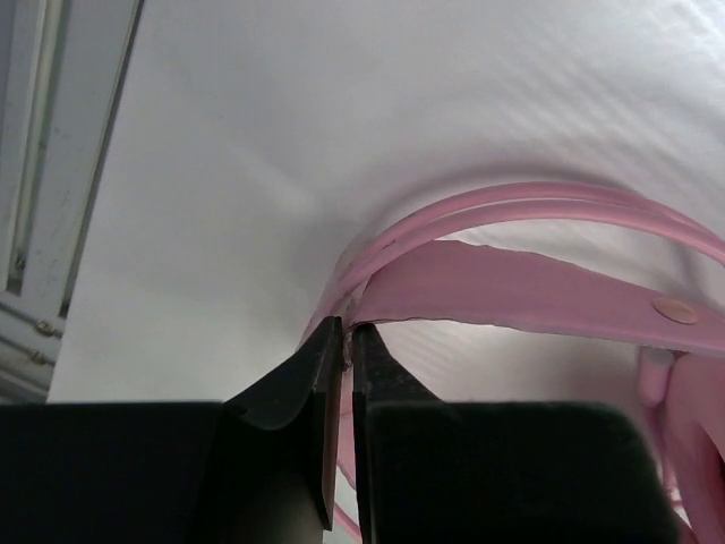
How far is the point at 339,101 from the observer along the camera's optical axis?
146 millimetres

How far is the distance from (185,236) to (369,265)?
8.1 cm

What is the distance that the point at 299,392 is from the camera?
84mm

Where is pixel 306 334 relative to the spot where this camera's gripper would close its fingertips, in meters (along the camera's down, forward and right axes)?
(0.009, 0.046, -0.020)

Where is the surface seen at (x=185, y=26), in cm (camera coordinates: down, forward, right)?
(-8.0, 14.0, -5.8)

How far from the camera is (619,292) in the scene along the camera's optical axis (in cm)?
15.9

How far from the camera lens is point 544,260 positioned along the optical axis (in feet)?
0.541

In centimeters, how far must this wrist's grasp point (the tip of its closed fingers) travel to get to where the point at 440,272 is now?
3.7

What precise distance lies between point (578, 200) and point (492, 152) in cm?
3.5

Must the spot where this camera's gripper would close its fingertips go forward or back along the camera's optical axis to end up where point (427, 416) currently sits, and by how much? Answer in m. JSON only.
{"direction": "back", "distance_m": 0.116}

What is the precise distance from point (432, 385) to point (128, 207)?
0.157m

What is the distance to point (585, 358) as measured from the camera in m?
0.196

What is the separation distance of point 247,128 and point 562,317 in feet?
0.409

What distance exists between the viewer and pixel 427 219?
164mm

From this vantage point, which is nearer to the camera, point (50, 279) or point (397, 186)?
point (397, 186)

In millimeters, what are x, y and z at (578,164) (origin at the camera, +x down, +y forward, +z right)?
(-38, 146, 71)

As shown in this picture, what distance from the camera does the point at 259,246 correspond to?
184 millimetres

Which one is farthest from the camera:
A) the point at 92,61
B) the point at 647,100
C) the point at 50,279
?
the point at 50,279

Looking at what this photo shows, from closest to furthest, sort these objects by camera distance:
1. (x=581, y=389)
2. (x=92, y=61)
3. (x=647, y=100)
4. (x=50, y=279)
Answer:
(x=647, y=100), (x=92, y=61), (x=581, y=389), (x=50, y=279)

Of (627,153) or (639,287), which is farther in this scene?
(639,287)

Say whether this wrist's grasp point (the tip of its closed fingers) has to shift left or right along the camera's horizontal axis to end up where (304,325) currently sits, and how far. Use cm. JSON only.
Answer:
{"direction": "left", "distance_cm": 2.3}

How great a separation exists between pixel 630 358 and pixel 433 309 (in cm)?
11.2

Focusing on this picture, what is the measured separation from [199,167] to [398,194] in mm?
76

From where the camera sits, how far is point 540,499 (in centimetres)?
3.0

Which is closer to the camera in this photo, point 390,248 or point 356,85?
point 356,85

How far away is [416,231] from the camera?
0.164 m

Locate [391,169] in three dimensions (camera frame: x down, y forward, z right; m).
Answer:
(-0.038, 0.157, 0.009)
